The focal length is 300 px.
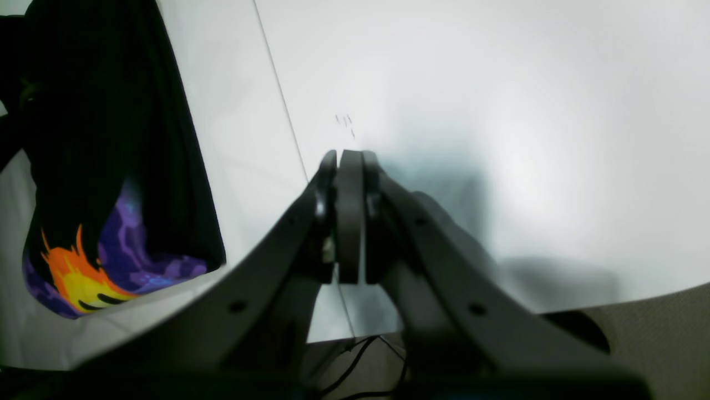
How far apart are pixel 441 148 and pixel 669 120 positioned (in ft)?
0.299

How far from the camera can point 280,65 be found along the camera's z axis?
0.612ft

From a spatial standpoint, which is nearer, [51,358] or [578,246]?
[578,246]

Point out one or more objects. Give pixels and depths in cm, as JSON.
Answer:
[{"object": "shirt", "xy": [100, 138], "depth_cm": 23.2}]

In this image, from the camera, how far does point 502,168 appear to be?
5.76 inches

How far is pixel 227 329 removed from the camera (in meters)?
0.053

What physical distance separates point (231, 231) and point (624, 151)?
0.727 ft

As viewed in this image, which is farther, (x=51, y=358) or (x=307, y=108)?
(x=51, y=358)

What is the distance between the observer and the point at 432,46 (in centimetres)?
15.3

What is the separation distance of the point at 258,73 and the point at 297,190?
79 mm

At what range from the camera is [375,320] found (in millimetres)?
177

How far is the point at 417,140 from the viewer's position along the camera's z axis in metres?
0.160

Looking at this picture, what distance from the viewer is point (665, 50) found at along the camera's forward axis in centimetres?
12.1

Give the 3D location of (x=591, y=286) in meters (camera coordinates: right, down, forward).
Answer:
(0.106, 0.039, 0.137)

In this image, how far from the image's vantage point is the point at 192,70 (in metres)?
0.213

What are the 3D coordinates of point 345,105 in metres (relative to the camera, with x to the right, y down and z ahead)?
(-0.006, -0.054, 0.173)

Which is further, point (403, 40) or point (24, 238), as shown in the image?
point (24, 238)

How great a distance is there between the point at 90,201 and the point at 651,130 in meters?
0.345
